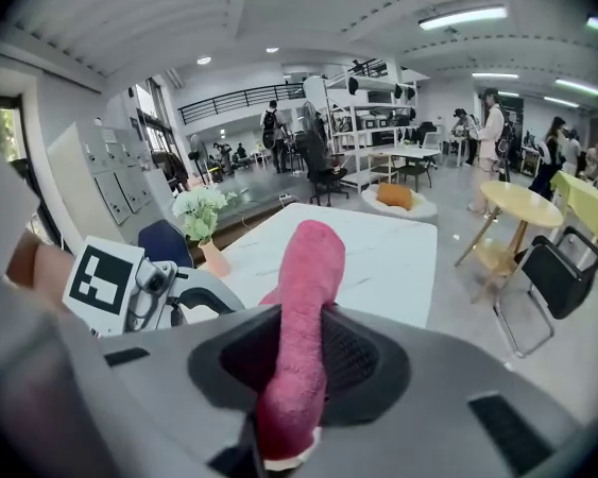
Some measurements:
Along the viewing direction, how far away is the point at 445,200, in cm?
Roughly 186.1 centimeters from the viewpoint.
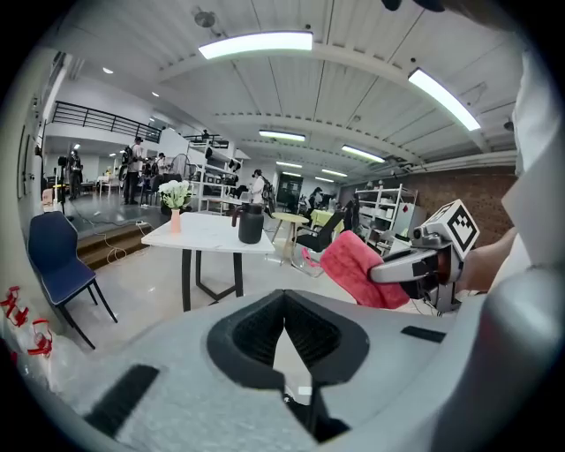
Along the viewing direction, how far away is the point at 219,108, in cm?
Roughly 246.9 centimeters from the viewpoint.
